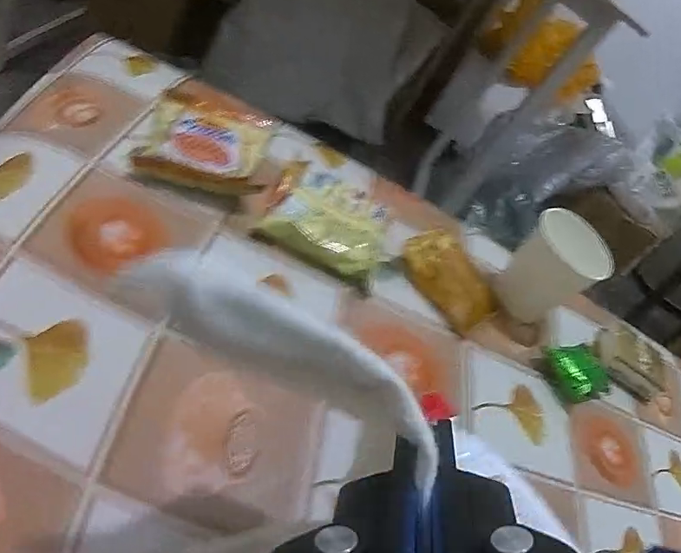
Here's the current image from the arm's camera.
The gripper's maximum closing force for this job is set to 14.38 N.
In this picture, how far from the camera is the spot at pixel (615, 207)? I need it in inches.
54.4 inches.
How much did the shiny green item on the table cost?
Can't tell from the photo
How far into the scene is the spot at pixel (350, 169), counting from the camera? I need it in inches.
18.6 inches.
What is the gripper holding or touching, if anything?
It appears to be holding one end of a long, soft white item that looks like cloth or tissue.
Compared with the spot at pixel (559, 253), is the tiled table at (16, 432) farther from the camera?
No.
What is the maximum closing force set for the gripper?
The maximum closing force is set to 14.38 N.
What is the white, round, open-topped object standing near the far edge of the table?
A white cup
